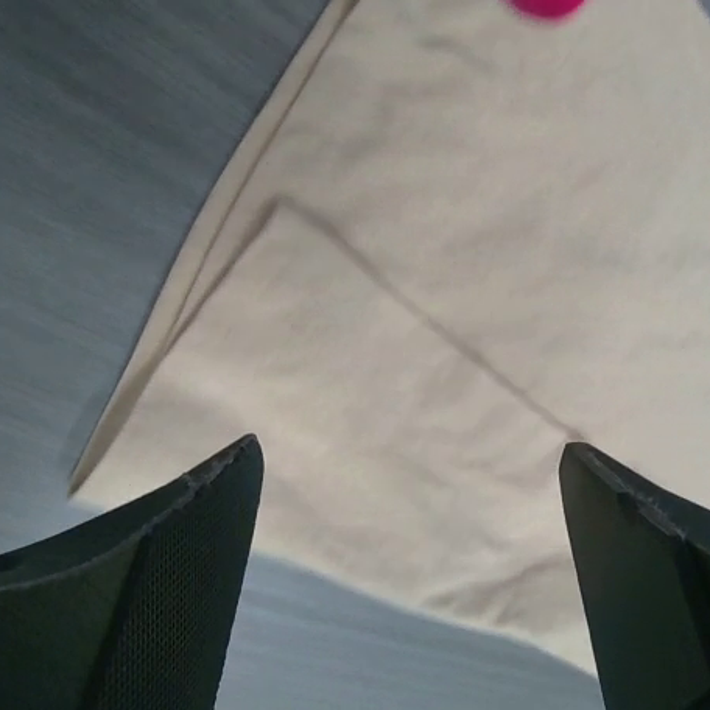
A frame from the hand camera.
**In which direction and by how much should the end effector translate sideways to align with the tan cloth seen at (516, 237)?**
Right by 4.3 cm.

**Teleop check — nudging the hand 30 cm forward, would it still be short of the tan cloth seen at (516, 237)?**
Nope.

